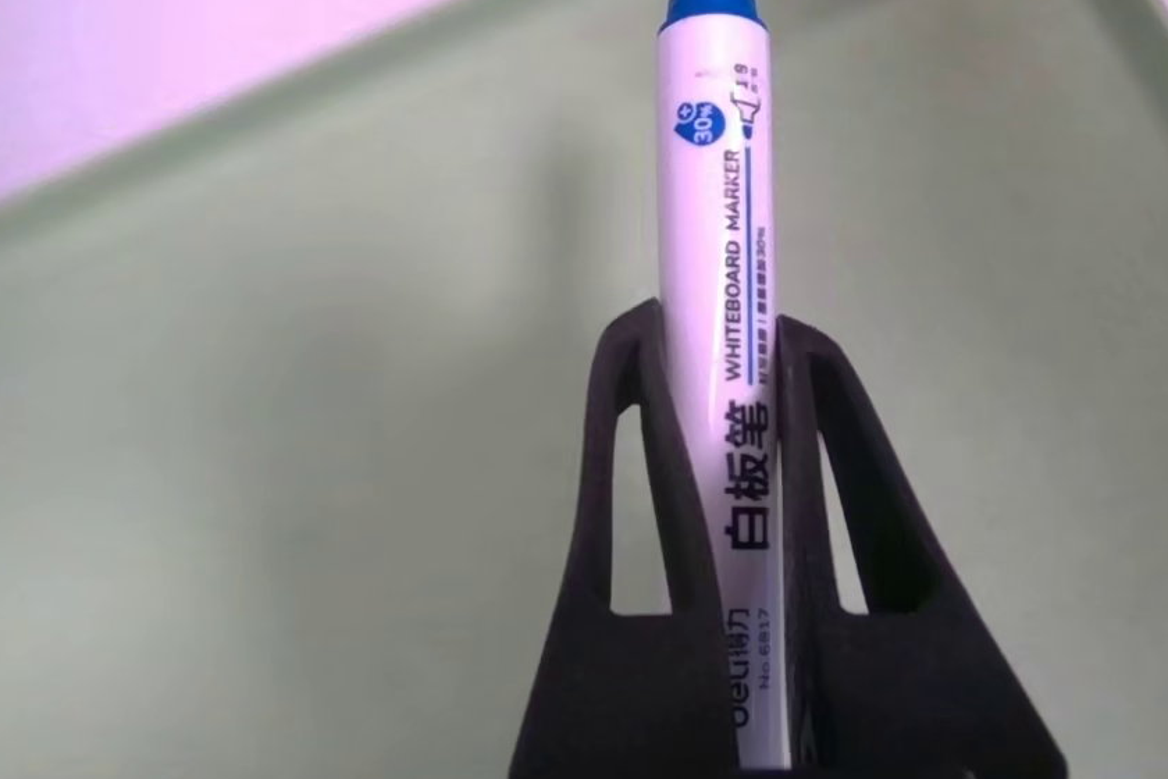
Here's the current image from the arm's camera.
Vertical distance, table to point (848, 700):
12 centimeters
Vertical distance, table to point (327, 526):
0 centimeters
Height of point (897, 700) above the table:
11 centimeters
